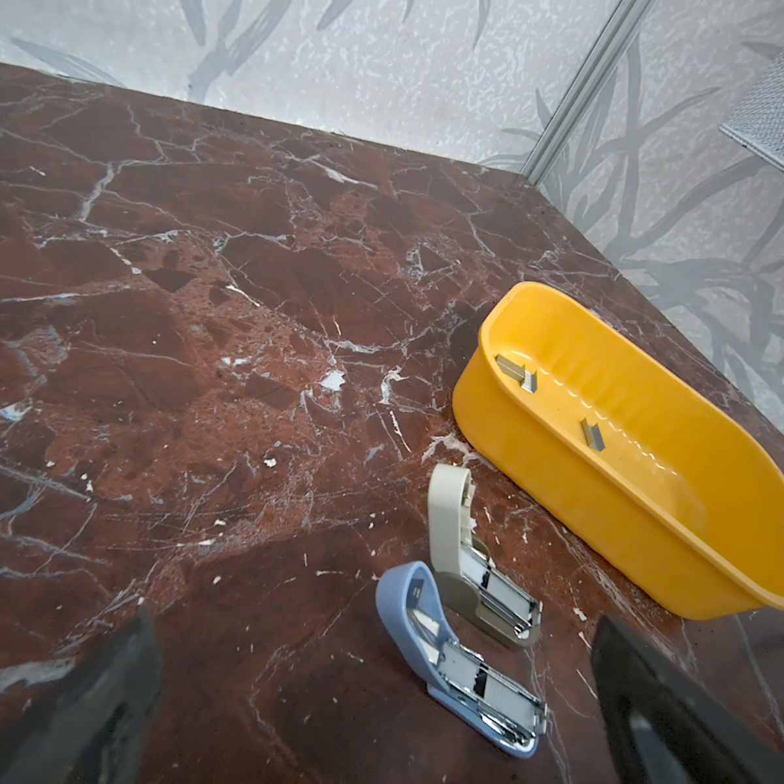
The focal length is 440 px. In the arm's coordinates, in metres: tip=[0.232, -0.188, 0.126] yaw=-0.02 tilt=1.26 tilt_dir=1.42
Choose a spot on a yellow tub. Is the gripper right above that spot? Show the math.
Yellow tub: at (635, 461)
Going straight down, the gripper lands at: (254, 739)
Gap right in the picture: about 0.288 m
Gap up in the picture: about 0.191 m
Picture right, in the arm's axes = (cos(yaw), sin(yaw)) = (cos(-0.02), sin(-0.02)) = (1.000, -0.020)
Picture up, in the arm's axes = (-sin(yaw), cos(yaw)) = (0.020, 1.000)
Move = gap right * picture right + gap up * picture up = 0.288 * (1.000, -0.020) + 0.191 * (0.020, 1.000) = (0.292, 0.185) m
Goal = tip + move = (0.232, -0.188) + (0.292, 0.185) = (0.524, -0.003) m
Length of the move = sqrt(0.292^2 + 0.185^2) = 0.346 m
Lined up (within 0.02 m)? 0.346 >= 0.02, so no
